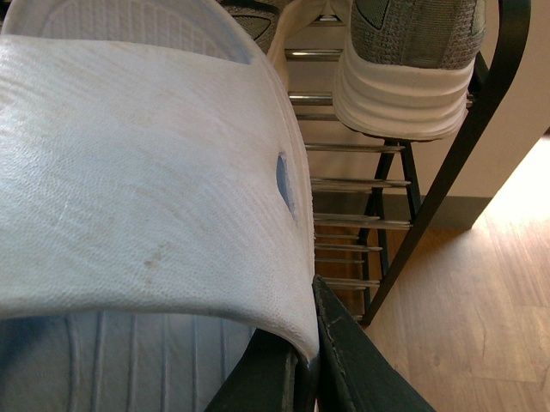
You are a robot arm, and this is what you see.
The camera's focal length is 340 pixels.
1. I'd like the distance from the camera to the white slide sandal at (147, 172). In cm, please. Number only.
6.2
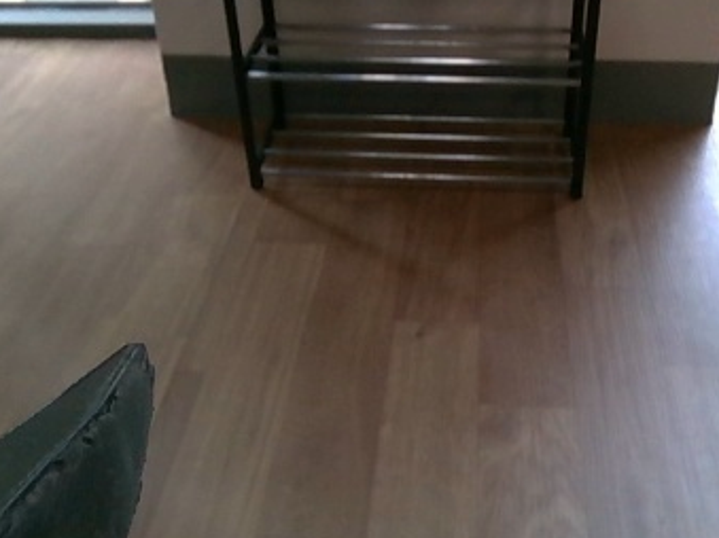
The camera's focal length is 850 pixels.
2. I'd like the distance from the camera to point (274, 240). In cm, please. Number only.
122.4
